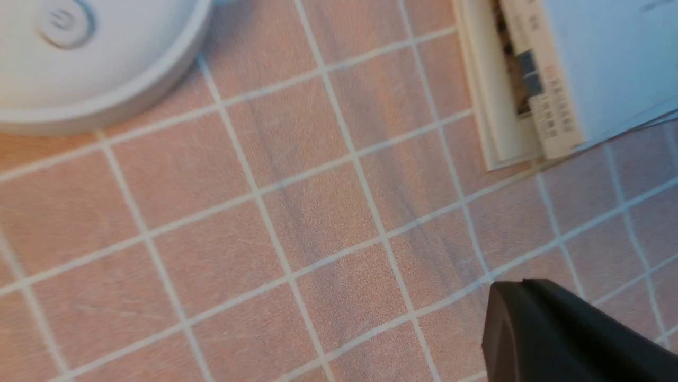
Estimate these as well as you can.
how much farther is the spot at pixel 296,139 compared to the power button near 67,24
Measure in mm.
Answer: 60 millimetres
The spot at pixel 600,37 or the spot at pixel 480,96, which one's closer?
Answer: the spot at pixel 600,37
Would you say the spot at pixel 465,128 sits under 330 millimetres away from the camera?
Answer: yep
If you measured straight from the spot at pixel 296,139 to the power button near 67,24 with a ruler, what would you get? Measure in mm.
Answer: 95 millimetres
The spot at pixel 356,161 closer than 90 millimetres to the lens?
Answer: nope
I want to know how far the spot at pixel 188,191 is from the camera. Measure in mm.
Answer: 199 millimetres
